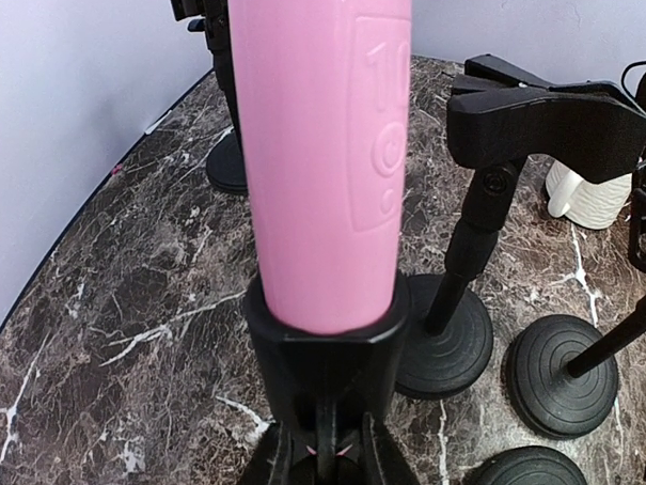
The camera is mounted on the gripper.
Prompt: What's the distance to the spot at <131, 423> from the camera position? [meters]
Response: 0.256 meters.

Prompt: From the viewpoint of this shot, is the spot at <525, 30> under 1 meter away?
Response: Yes.

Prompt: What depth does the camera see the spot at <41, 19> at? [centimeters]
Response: 28.6 centimeters.

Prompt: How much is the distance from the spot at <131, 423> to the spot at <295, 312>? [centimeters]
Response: 27.5 centimeters.

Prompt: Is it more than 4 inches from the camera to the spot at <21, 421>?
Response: Yes.

